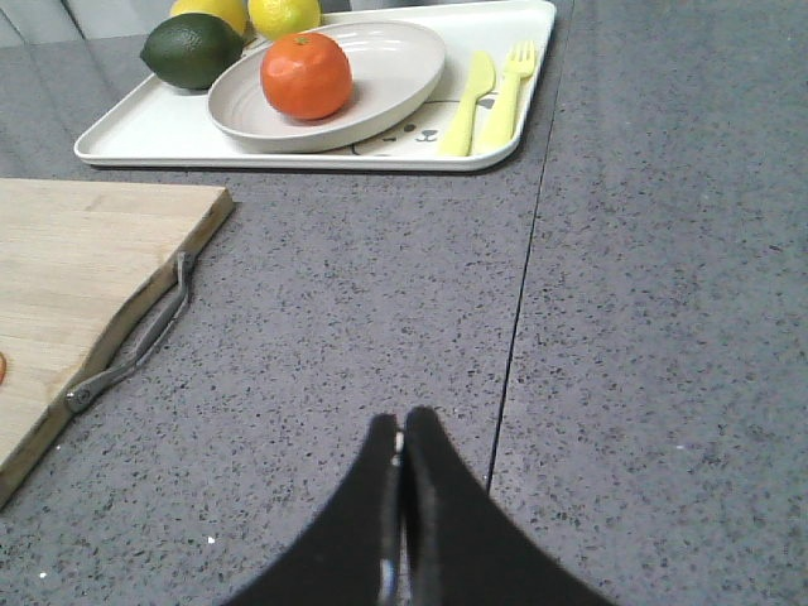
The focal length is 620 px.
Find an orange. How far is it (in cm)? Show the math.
Pixel: (307, 82)
Opposite edges: (260, 79), (350, 73)
Size in pixels = √((350 - 260)² + (79 - 73)²) = 90 px
Physical size ≈ 6.8 cm
Distance from the camera = focal length · physical size / size in pixels = 620 · 6.8 / 90 = 46.8 cm
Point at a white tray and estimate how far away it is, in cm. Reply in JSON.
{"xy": [160, 125], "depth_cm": 55.6}
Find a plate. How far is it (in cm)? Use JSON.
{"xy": [397, 57], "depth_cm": 57.3}
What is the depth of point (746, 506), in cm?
23.4
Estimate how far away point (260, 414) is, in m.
0.30
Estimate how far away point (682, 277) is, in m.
0.32
